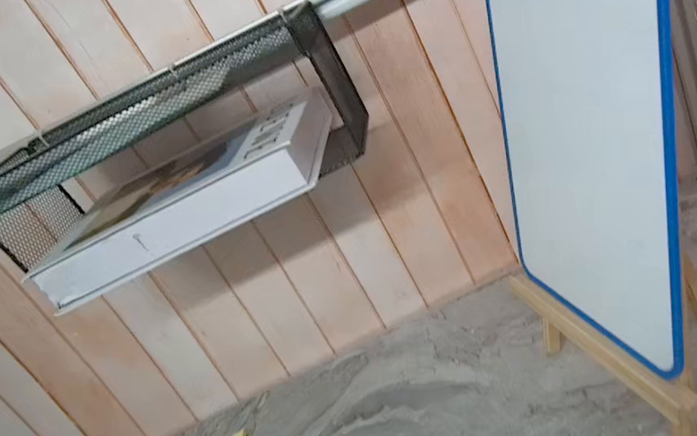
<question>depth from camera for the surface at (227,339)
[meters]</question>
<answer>Roughly 0.783 m from the viewpoint.</answer>
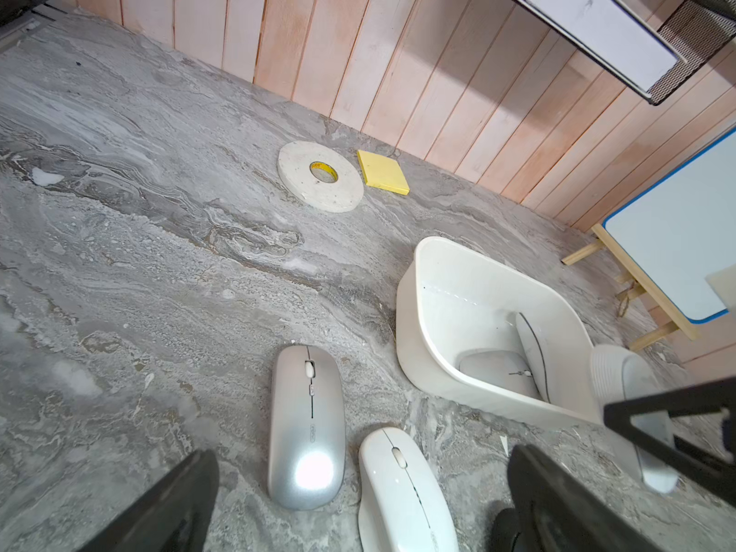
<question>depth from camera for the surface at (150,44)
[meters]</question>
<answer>Roughly 0.436 m from the viewpoint.</answer>
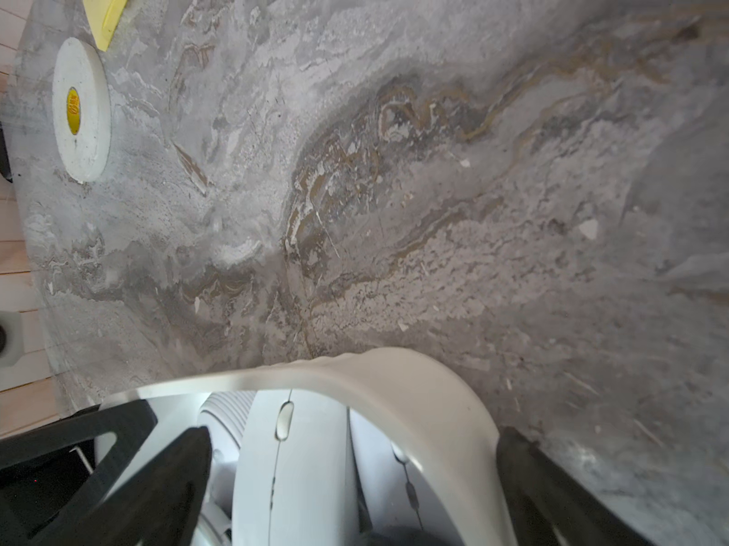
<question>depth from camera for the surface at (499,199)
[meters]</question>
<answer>Roughly 0.117 m from the viewpoint.</answer>
